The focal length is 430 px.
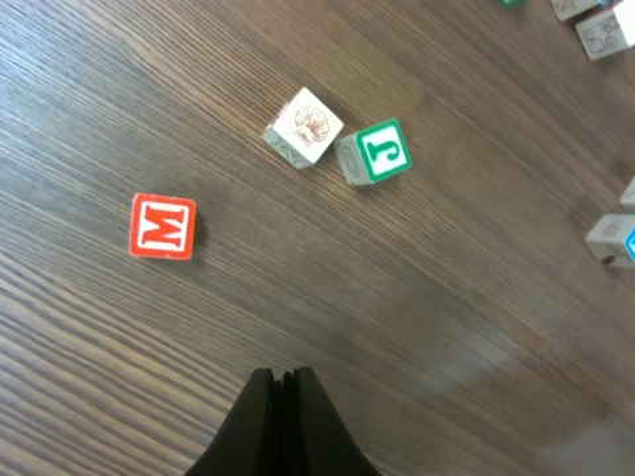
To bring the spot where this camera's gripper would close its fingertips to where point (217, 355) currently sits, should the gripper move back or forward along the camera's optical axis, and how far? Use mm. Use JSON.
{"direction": "forward", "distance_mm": 157}

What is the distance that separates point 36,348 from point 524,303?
12.76 inches

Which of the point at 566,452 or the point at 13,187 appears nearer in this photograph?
the point at 13,187

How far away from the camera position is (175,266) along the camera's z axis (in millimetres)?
240

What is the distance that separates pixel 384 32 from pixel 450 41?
0.165 ft

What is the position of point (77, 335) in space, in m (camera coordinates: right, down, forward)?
(-0.131, 0.053, 0.224)

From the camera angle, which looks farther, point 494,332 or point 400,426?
point 494,332

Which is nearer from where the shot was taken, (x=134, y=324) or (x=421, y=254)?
(x=134, y=324)

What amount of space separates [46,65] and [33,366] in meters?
0.159

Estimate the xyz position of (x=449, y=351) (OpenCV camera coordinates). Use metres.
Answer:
(0.092, 0.080, 0.309)

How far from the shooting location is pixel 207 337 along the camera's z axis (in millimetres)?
249

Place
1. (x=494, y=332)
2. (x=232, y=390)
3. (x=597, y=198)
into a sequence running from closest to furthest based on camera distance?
(x=232, y=390) < (x=494, y=332) < (x=597, y=198)

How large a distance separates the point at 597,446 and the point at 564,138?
0.252 m

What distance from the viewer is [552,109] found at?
0.330m

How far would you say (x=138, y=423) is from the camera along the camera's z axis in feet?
0.779

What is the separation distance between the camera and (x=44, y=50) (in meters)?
0.211

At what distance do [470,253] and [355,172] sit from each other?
11.2 cm

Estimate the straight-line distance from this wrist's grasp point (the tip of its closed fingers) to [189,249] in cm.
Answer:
13.5

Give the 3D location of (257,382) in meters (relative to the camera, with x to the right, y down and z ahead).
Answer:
(-0.012, 0.028, 0.082)

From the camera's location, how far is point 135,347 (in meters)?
0.235

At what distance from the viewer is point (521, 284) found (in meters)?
0.329

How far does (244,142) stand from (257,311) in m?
0.101

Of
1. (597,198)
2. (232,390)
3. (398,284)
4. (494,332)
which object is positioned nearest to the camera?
(232,390)

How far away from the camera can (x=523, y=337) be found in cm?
33.2

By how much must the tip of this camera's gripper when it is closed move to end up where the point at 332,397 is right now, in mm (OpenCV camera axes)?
(17, 69, 184)

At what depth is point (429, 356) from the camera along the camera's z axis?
30.3cm

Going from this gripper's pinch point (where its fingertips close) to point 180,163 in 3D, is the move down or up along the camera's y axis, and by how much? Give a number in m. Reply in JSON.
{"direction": "up", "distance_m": 0.076}
